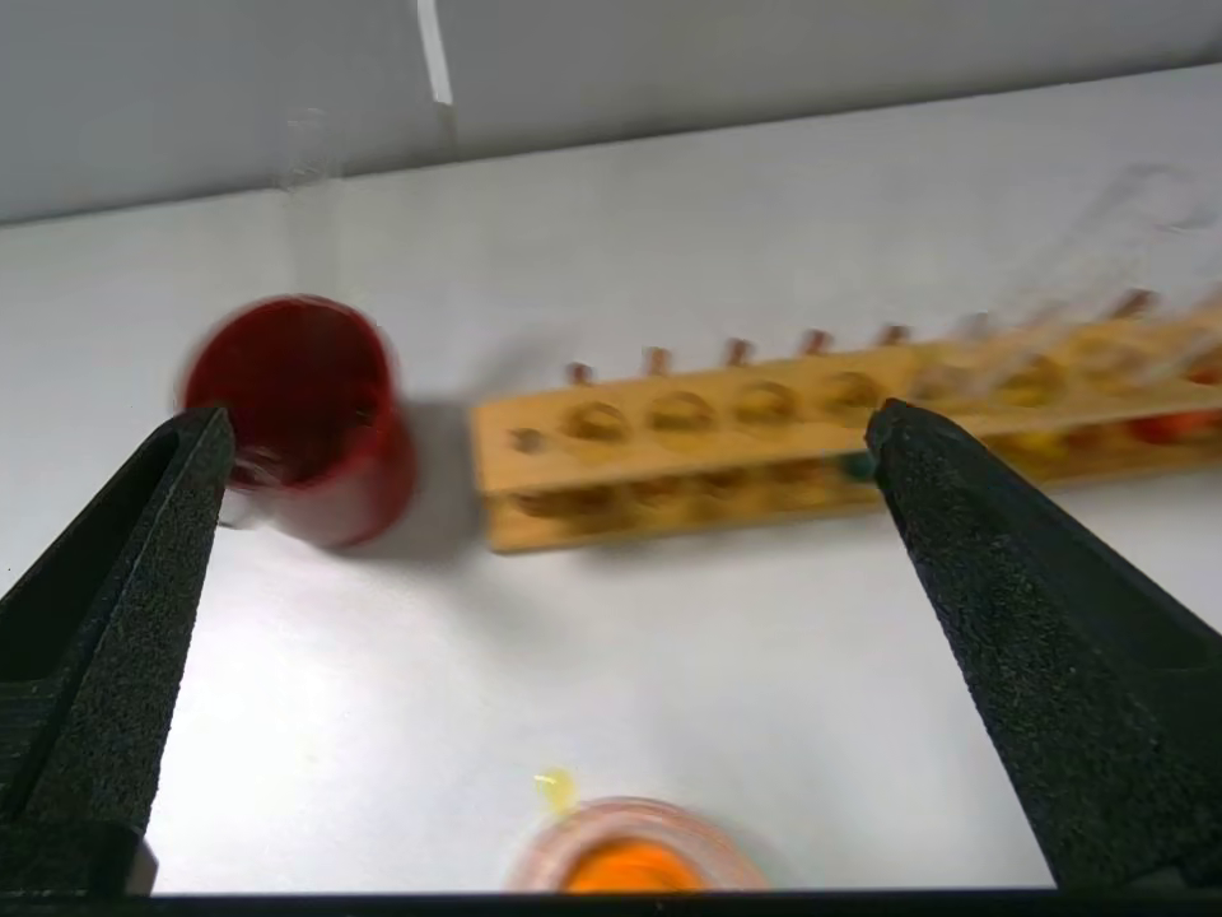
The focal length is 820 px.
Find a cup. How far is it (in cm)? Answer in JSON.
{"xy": [294, 408], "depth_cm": 36.0}
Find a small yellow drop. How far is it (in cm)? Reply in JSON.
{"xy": [554, 791], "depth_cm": 32.3}
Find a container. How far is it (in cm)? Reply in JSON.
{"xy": [633, 874], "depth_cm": 30.2}
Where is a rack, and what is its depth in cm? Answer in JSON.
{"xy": [766, 420], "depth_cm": 28.5}
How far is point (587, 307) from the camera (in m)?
0.403
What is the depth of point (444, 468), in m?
0.379
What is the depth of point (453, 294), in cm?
41.4
